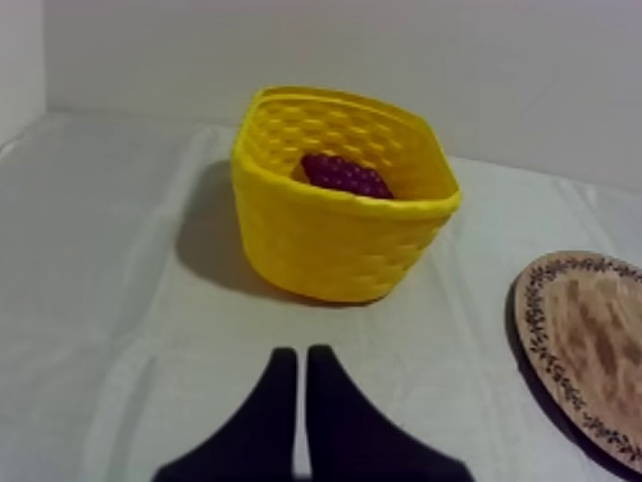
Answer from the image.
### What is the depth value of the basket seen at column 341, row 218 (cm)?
35.8 cm

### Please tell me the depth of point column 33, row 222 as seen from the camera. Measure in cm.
45.6 cm

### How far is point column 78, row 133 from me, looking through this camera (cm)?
62.3 cm

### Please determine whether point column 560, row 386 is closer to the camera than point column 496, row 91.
yep

